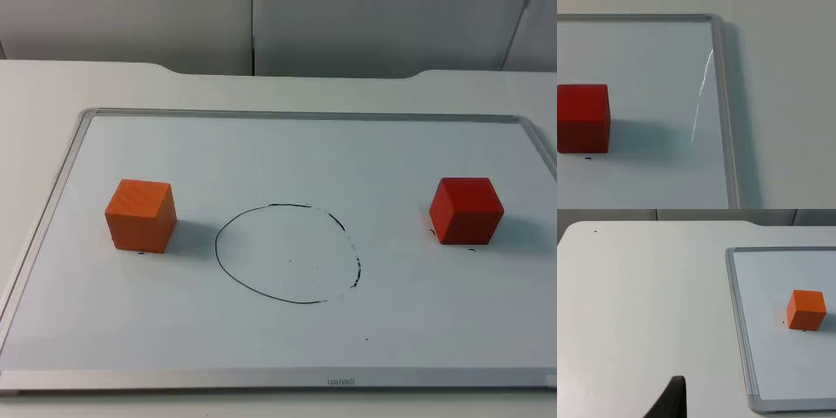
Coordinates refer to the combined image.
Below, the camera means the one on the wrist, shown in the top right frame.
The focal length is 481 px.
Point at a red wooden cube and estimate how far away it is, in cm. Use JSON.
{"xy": [581, 119], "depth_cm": 43.9}
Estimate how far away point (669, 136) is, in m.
0.492
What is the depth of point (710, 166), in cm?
46.6
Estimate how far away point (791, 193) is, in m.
0.448
